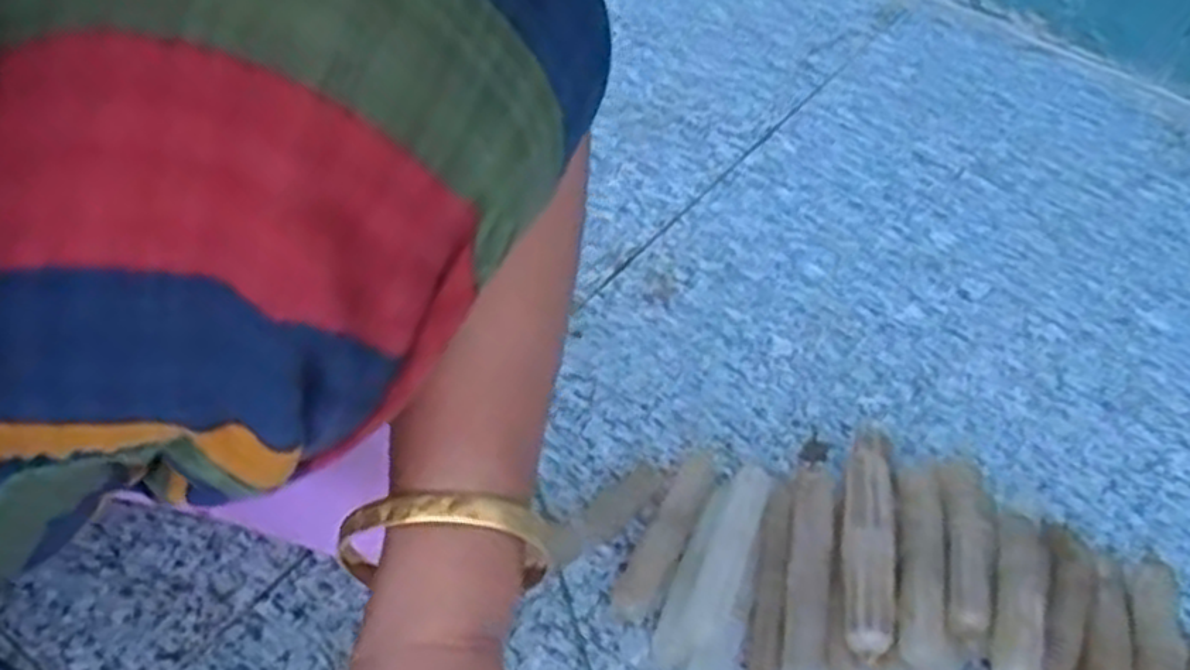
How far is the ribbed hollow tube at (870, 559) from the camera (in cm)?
44.8
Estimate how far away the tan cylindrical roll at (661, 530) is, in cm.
49.3
